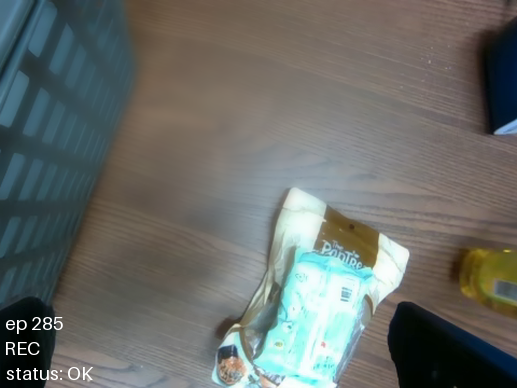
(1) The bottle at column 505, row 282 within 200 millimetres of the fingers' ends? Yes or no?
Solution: no
